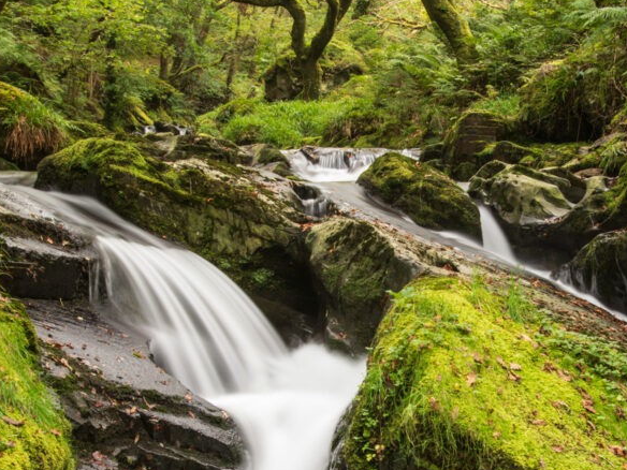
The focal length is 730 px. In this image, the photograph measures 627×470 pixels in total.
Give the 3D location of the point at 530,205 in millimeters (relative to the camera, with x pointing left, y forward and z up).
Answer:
(-3269, 10736, 440)

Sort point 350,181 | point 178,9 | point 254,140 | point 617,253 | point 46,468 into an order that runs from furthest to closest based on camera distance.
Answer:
1. point 178,9
2. point 254,140
3. point 350,181
4. point 617,253
5. point 46,468

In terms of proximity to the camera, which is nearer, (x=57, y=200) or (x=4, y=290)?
(x=4, y=290)

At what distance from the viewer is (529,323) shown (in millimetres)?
6232

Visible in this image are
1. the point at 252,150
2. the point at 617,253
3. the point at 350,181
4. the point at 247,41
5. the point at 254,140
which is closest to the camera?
the point at 617,253

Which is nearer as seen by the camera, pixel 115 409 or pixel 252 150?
pixel 115 409

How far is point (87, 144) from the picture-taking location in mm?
10603

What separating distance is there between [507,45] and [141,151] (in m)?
10.1

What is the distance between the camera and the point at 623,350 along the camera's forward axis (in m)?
6.24

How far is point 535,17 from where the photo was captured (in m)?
17.2

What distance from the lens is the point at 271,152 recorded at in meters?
15.7

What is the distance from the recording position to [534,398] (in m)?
4.81

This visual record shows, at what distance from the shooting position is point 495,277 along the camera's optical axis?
7.79m

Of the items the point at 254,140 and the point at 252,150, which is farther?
the point at 254,140

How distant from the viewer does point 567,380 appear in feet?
17.2

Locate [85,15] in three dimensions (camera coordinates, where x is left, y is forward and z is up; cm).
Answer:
(511, 1853, 494)

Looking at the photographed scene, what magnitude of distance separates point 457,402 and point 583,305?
4240mm

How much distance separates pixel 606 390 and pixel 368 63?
25.2 metres

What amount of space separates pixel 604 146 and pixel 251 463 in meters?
8.39

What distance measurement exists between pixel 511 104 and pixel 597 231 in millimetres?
5664

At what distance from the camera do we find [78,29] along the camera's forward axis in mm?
18905

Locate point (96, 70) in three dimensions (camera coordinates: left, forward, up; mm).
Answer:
(5082, 19114, 3841)

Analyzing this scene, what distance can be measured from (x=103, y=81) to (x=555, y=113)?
1173 cm
